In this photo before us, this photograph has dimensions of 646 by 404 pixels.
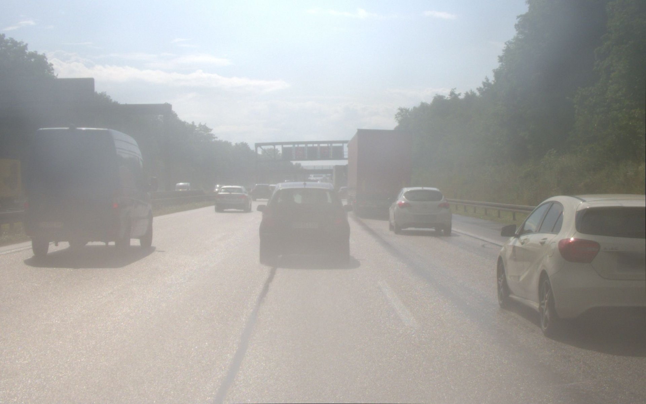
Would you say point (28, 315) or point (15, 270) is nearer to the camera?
point (28, 315)

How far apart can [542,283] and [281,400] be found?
4.74 metres

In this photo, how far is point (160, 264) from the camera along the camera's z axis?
21.6 metres

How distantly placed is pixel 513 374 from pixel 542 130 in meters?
69.7

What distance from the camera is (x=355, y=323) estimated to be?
42.0 ft

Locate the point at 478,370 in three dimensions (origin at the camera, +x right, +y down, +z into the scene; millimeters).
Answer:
(1339, 1448, 9761)

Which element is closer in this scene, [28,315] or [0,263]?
[28,315]

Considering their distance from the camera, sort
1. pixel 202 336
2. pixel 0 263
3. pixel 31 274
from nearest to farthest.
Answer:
pixel 202 336 < pixel 31 274 < pixel 0 263

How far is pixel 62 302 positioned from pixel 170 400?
720 centimetres

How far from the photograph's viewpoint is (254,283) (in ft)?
59.0

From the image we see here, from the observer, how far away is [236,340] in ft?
37.8

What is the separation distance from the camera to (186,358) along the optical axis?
1024 centimetres

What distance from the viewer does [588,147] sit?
6506 centimetres

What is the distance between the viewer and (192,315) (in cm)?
1342

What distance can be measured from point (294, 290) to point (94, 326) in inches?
189

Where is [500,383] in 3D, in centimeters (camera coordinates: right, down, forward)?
(138, 142, 889)

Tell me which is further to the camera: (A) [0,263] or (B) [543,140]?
(B) [543,140]

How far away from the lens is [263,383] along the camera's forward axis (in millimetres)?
8982

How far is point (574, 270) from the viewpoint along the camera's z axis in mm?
10765

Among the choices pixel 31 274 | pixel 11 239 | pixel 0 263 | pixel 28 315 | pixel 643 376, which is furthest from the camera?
pixel 11 239

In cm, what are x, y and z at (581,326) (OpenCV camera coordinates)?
(239, 117, 1057)

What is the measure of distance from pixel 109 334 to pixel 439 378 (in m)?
4.01

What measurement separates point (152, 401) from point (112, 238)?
14.6 metres
